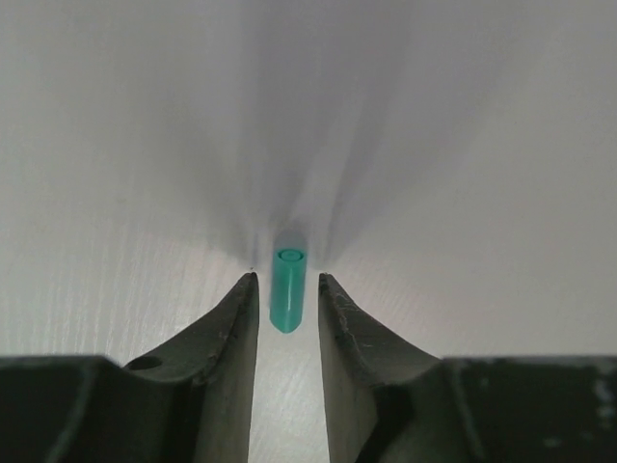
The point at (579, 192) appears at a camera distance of 15.2 cm.
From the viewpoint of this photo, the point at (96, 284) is 15.8 cm away.
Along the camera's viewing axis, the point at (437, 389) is 3.5 cm out.
